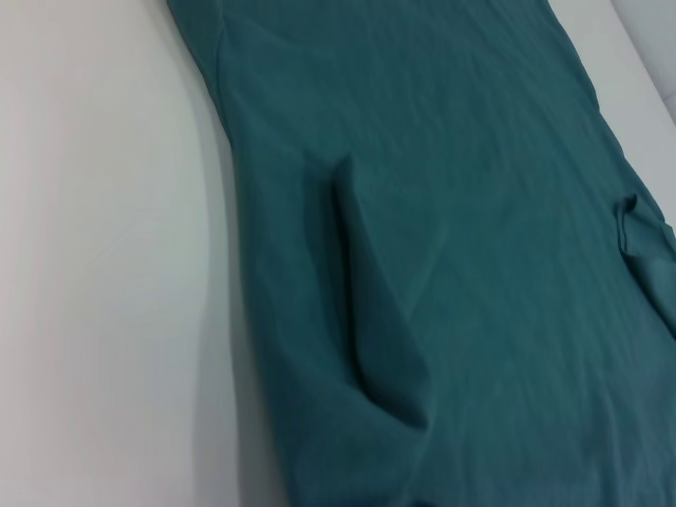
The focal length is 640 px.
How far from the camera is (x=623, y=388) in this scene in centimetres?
39.6

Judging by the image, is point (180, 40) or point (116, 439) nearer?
point (116, 439)

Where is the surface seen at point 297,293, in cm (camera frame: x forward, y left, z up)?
(23.6, 1.2, -1.3)

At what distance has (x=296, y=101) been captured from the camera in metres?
0.297

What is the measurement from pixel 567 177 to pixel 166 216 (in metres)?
0.372

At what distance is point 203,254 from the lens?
223mm

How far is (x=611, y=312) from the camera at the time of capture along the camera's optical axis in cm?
43.8

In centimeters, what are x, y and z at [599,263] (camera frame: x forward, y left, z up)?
(46.2, -19.1, -0.4)

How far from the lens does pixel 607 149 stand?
0.607 meters

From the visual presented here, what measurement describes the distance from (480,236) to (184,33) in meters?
0.190

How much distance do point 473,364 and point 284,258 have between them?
0.113m

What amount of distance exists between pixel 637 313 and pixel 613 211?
9.9cm

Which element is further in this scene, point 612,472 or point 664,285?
point 664,285

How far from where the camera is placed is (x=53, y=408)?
0.166 metres

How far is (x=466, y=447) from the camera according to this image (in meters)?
0.266

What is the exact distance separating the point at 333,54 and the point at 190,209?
155 mm

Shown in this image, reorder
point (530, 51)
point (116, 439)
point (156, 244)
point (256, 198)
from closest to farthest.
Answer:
1. point (116, 439)
2. point (156, 244)
3. point (256, 198)
4. point (530, 51)

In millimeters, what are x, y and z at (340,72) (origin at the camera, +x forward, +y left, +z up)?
(340, -5, 98)

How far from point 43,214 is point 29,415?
0.059 metres

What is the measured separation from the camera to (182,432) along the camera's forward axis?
187 millimetres

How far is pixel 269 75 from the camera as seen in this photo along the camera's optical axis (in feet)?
0.956

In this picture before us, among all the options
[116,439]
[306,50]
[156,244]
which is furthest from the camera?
[306,50]

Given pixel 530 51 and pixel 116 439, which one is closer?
pixel 116 439
